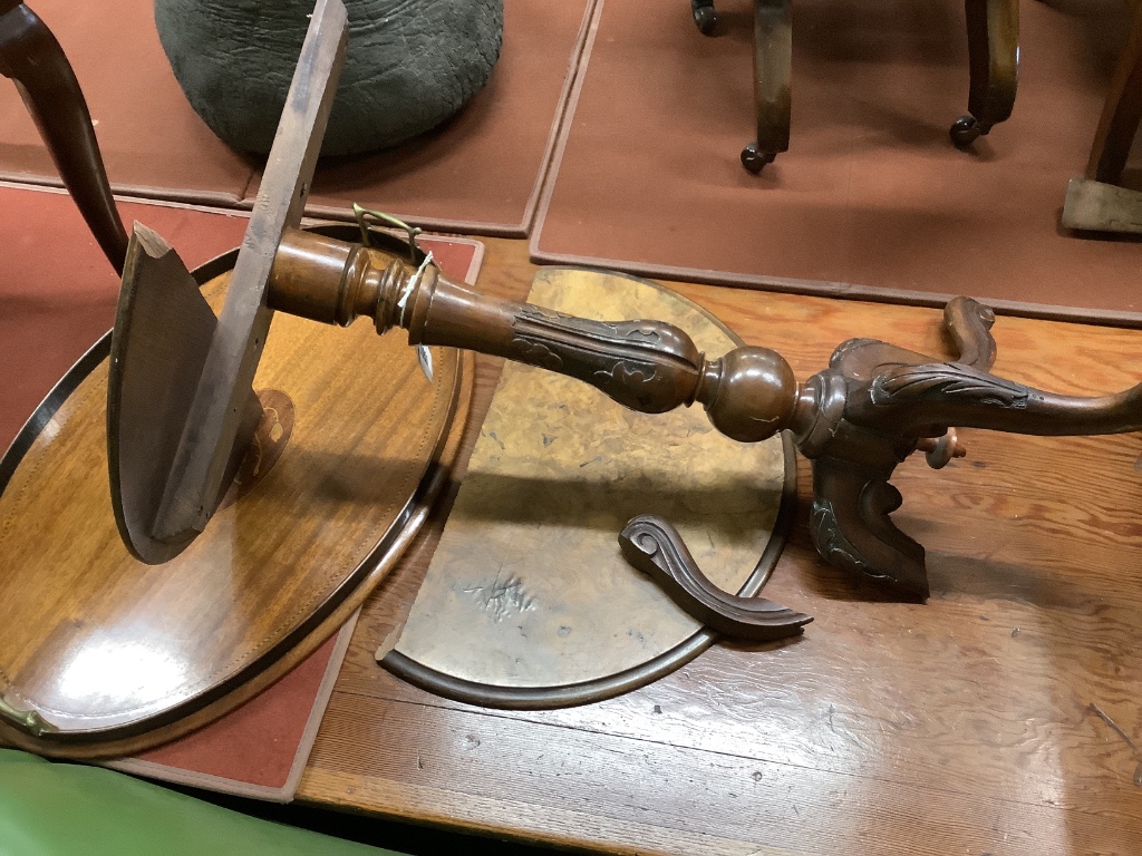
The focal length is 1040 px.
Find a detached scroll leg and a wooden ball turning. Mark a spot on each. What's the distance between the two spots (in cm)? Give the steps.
Detached scroll leg: at (699, 590), depth: about 94.1 cm
Wooden ball turning: at (749, 394), depth: about 87.1 cm
Difference in the image plane: about 17.9 cm
Depth difference = 94.1 - 87.1 = 7.0 cm
Total distance = sqrt(difference in the image plane^2 + depth difference^2) = sqrt(17.9^2 + 7.0^2) = 19.2 cm
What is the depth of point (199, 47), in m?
1.21
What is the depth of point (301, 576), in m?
0.99
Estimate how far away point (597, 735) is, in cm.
93.2
